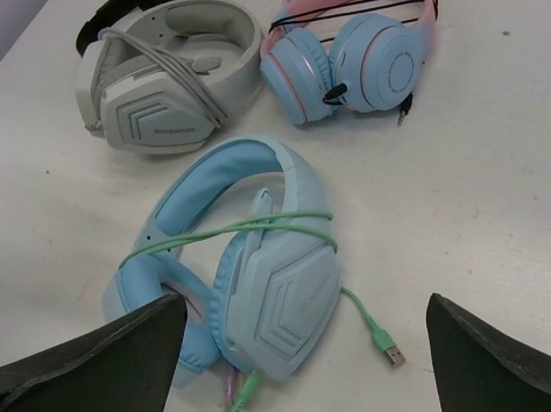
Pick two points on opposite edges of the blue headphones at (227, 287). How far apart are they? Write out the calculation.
Real size ≈ 16.9 cm
Opposite edges: (179, 364), (306, 162)
Size in pixels = √((306 - 179)² + (364 - 162)²) = 239 px
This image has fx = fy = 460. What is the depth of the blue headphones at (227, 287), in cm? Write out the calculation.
Distance = focal length × real size / size in pixels = 460 × 16.9 / 239 = 32.5 cm
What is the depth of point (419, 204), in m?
0.38
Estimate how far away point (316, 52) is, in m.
0.39
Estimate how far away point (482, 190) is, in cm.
37.2
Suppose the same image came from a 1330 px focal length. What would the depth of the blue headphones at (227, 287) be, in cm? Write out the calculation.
Distance = focal length × real size / size in pixels = 1330 × 16.9 / 239 = 94.0 cm
